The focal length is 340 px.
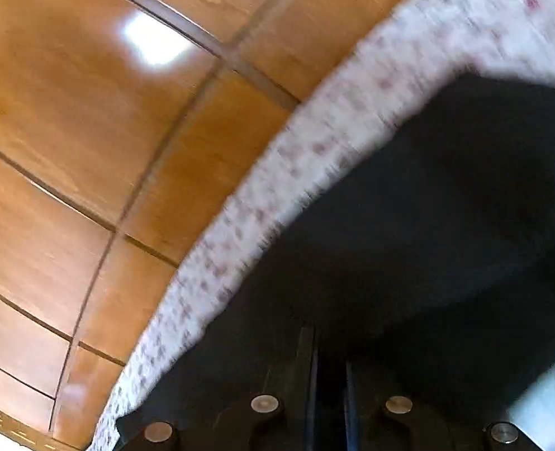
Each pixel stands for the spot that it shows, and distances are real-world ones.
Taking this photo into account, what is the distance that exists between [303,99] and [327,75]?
0.187ft

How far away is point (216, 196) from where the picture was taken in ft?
2.017

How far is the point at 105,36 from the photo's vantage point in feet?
1.488

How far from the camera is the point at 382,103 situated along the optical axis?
30.2cm

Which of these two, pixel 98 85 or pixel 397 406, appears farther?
pixel 98 85

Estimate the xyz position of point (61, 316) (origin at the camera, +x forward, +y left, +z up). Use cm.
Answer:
(71.6, 55.0, -21.3)

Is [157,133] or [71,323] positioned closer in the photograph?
[157,133]

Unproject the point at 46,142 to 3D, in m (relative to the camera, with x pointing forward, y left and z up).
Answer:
(0.522, 0.435, 0.157)

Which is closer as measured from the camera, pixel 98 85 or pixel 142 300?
pixel 98 85

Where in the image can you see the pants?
(470, 213)

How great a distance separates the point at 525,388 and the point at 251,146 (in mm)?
545

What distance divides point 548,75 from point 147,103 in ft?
1.786

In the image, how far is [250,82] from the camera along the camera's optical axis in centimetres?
52.5

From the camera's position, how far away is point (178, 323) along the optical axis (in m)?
0.467

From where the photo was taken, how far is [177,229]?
0.639 m

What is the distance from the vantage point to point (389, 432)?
0.202ft

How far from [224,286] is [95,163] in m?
0.375

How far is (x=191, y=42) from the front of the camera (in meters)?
0.481
